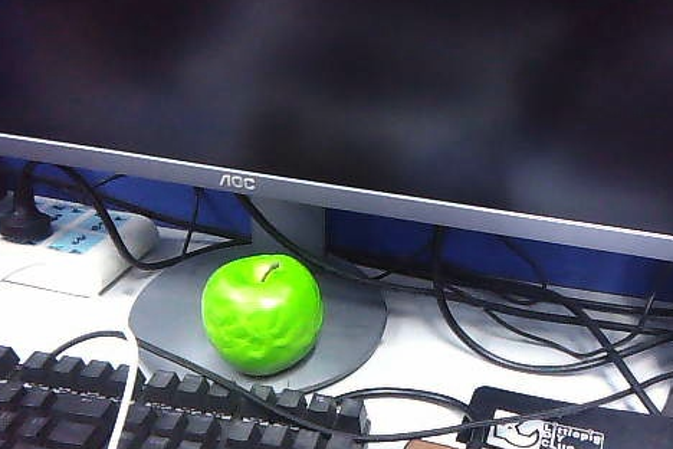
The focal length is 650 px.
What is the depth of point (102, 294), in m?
0.540
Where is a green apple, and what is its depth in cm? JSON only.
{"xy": [262, 300], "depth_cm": 41.5}
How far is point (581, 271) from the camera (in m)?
0.588
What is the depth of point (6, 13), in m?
0.402
